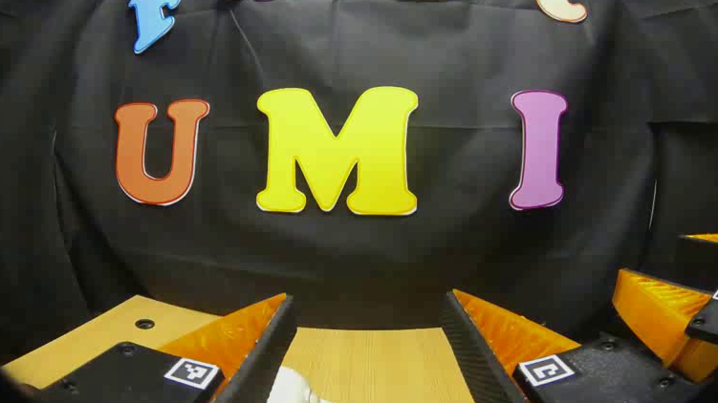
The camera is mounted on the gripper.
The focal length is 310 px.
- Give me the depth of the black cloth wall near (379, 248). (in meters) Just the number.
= 0.614
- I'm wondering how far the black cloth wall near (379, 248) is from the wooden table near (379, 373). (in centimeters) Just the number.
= 29.7
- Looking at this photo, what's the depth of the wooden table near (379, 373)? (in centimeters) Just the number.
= 51.0
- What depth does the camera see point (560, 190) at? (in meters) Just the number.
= 0.582
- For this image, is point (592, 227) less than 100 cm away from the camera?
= Yes
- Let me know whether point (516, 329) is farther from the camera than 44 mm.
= Yes
